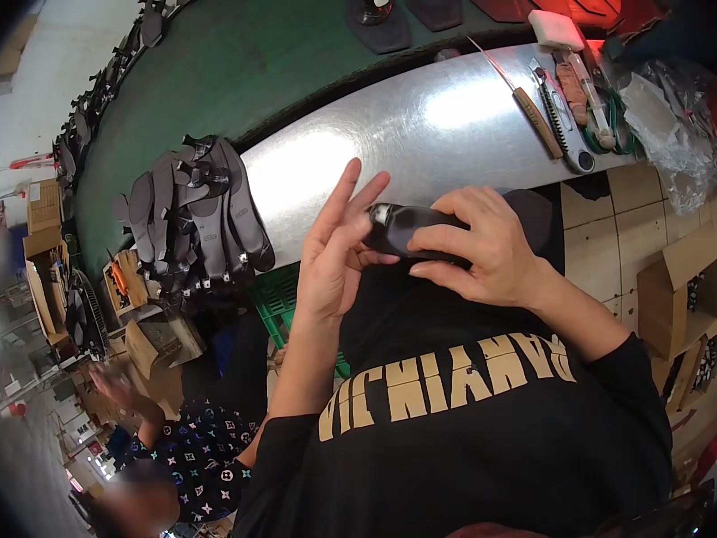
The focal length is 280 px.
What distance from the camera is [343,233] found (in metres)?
0.227

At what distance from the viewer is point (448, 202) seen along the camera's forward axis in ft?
0.714

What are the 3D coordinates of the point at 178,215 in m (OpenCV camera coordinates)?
(-0.325, -0.096, 0.413)

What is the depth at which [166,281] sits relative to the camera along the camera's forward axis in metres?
0.405

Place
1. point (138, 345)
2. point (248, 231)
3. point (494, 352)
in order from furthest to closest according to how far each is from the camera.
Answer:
point (138, 345) > point (248, 231) > point (494, 352)

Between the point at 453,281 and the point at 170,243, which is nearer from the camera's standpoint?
the point at 453,281

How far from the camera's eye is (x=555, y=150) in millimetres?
249

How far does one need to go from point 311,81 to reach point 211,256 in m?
0.323

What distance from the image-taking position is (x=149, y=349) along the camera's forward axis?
63.2 cm

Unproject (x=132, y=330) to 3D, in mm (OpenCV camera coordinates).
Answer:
(-733, 198, 650)

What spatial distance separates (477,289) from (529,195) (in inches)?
6.09

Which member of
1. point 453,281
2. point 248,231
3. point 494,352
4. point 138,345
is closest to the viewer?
point 494,352

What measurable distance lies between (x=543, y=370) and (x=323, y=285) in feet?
0.665

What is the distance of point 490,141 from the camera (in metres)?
0.286

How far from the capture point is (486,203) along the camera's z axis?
0.209m

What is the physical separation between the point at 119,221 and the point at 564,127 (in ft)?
3.452

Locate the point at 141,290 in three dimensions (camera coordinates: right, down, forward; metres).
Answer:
(-0.580, 0.057, 0.562)

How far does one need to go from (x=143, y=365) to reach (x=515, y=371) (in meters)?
0.984

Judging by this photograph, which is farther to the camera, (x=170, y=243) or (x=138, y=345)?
(x=138, y=345)

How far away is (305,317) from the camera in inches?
10.24

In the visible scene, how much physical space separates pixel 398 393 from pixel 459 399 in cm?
5.1

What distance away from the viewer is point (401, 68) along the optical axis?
0.298 metres
